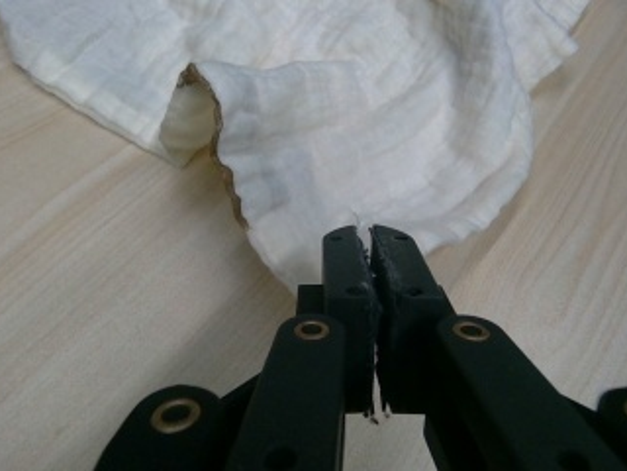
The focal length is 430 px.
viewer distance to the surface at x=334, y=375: 6 centimeters
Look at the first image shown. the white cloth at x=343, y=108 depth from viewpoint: 17 centimeters
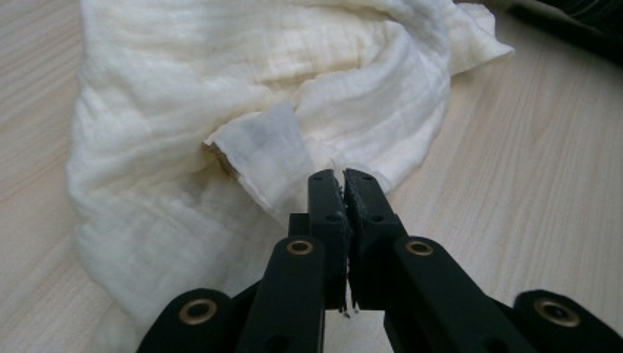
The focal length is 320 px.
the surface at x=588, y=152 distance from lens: 19 centimeters
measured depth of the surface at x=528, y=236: 16 centimeters
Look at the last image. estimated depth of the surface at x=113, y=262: 10 centimeters
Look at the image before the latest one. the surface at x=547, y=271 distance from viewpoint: 16 centimeters
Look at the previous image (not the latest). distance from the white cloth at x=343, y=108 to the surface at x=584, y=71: 14 centimeters
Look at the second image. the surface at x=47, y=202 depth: 13 centimeters
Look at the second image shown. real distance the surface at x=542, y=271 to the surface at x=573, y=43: 20 centimeters
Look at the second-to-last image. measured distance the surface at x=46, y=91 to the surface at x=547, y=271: 20 centimeters
